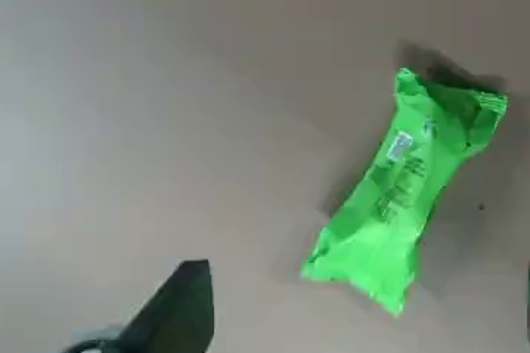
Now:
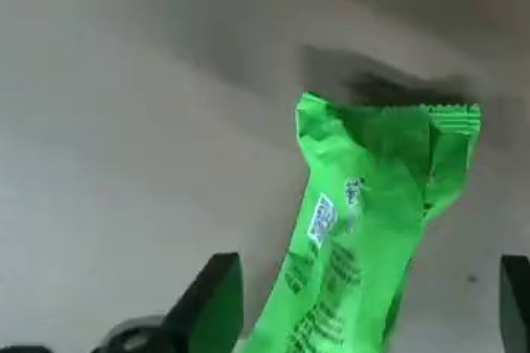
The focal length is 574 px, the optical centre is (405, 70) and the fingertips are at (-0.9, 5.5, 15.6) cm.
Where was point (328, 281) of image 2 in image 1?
[402, 174]
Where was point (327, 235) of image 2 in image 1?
[403, 153]
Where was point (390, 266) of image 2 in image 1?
[442, 172]
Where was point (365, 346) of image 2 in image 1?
[419, 214]
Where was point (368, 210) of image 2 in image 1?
[435, 137]
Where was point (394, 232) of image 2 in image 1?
[448, 153]
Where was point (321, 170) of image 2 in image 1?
[407, 111]
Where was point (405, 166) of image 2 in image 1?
[459, 119]
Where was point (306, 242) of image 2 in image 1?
[385, 160]
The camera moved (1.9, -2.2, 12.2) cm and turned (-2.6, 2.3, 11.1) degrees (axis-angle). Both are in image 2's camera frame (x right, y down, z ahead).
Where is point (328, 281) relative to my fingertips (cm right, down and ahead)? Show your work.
Match in image 1: (402, 174)
Lens distortion: small
Corrected for the turn = (402, 174) rotated by (2.6, -2.3, -11.1) degrees = (397, 148)
Parallax in y = 148 - 281 = -133 px
Pixels from centre = 148 - 70 = 78 px
Depth = (focal length * move down - pixels from centre * move ahead) / parallax = (574 * (-2.2) - 78 * 12.2) / (-133) = (-1262.8 - 951.6) / (-133) = -2214.4 / (-133) = 16.6 cm
Right of the camera = (x - centre x) * depth / focal length = (328 - 405) * 16.6 / 574 = -2.2 cm
Down from the camera = (y - centre y) * depth / focal length = (281 - 70) * 16.6 / 574 = 6.1 cm
From the fingertips = (right, down, depth) - fingertips = (-2.2, 6.1, 16.6) - (-0.9, 5.5, 15.6) = (-1.3, 0.6, 1.0) cm
Is that point where the fingertips would close? maybe
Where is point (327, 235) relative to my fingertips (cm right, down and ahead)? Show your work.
Match in image 1: (403, 153)
Lens distortion: small
Corrected for the turn = (403, 153) rotated by (2.6, -2.3, -11.1) degrees = (394, 128)
Parallax in y = 128 - 235 = -107 px
Pixels from centre = 128 - 70 = 58 px
Depth = (focal length * move down - pixels from centre * move ahead) / parallax = (574 * (-2.2) - 58 * 12.2) / (-107) = (-1262.8 - 707.6) / (-107) = -1970.4 / (-107) = 18.4 cm
Right of the camera = (x - centre x) * depth / focal length = (327 - 405) * 18.4 / 574 = -2.5 cm
Down from the camera = (y - centre y) * depth / focal length = (235 - 70) * 18.4 / 574 = 5.3 cm
From the fingertips = (right, down, depth) - fingertips = (-2.5, 5.3, 18.4) - (-0.9, 5.5, 15.6) = (-1.6, -0.2, 2.8) cm
Is that point where the fingertips would close? no
